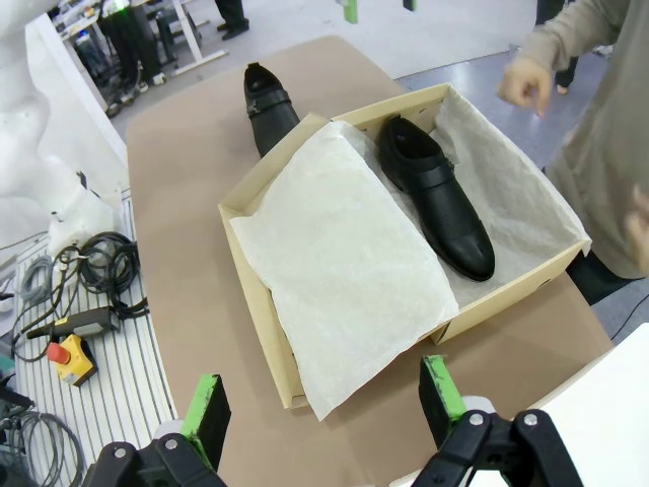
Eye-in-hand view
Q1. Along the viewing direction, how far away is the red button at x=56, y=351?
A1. 60.4 cm.

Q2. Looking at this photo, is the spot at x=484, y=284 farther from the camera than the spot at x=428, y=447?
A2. Yes.

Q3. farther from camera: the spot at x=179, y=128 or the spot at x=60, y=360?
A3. The spot at x=179, y=128.

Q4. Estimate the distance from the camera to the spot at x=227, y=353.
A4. 51.0 cm.

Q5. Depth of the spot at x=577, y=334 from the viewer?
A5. 41.8 cm.

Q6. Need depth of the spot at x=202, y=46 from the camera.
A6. 289.7 cm.

